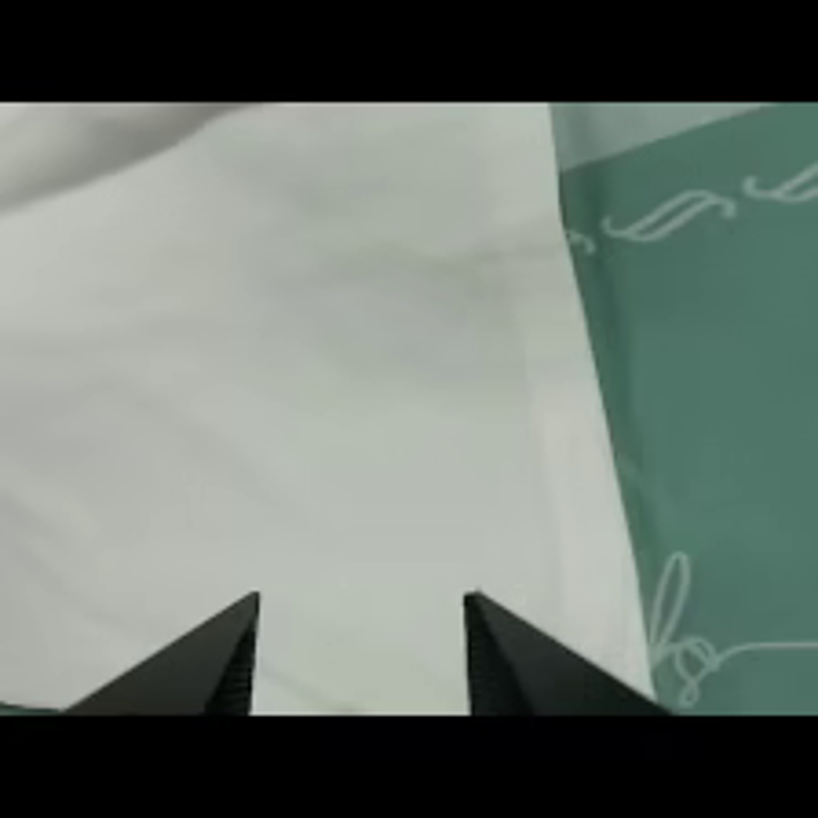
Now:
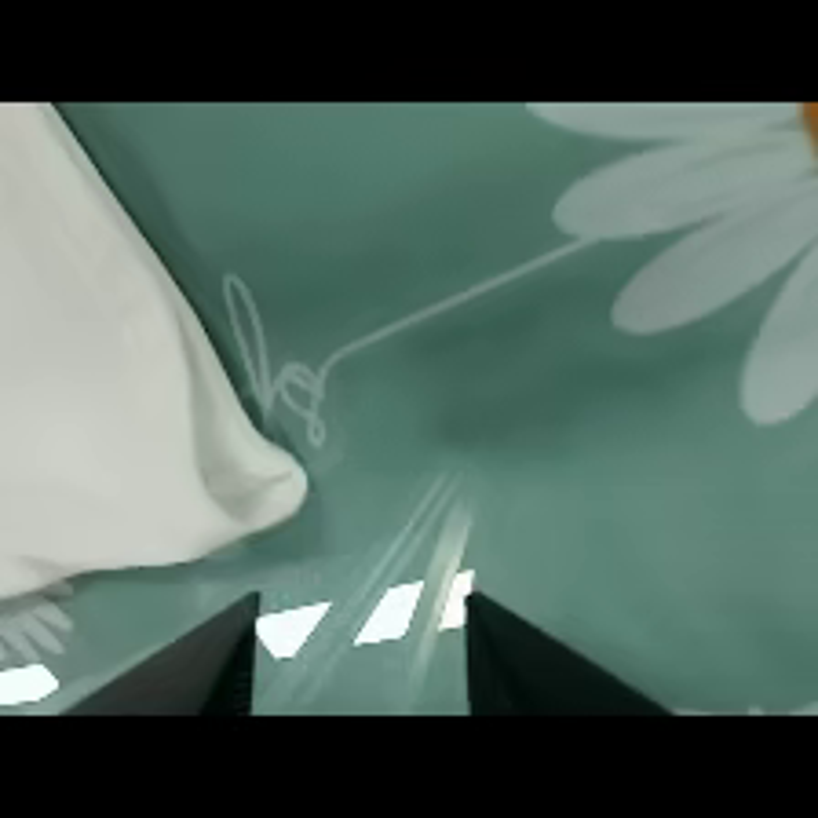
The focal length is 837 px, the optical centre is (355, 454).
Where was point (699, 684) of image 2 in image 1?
out of view
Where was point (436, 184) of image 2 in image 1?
out of view
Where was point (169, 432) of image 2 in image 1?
hidden
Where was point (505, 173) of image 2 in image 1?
out of view
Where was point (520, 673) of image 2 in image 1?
on the gripper
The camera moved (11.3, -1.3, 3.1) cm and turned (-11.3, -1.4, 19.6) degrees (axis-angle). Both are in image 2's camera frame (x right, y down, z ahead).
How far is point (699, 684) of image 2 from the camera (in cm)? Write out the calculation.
Match in image 1: out of view, so can't triangulate
Depth by eye ~ 20.7 cm
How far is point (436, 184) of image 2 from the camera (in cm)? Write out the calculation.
Match in image 1: out of view, so can't triangulate
Depth by eye ~ 16.8 cm
